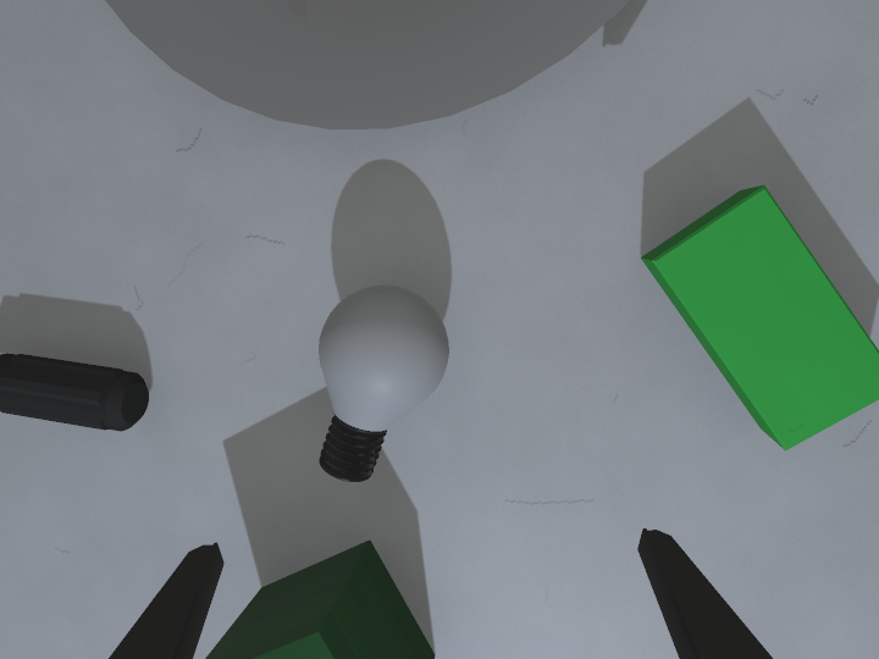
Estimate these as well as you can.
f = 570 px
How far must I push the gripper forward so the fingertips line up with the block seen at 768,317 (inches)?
2.3 in
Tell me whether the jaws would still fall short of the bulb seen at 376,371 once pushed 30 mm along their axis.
yep
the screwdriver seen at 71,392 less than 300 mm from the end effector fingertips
yep
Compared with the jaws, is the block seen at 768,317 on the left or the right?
right
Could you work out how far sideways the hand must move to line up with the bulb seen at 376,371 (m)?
left 0.013 m
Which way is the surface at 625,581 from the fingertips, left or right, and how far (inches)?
right 2.4 in
